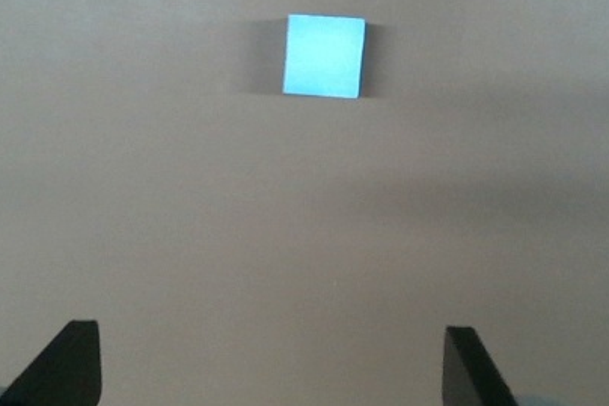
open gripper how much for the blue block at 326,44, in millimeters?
roughly 57 millimeters
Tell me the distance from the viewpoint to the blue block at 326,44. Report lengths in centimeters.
roughly 45.0 centimeters
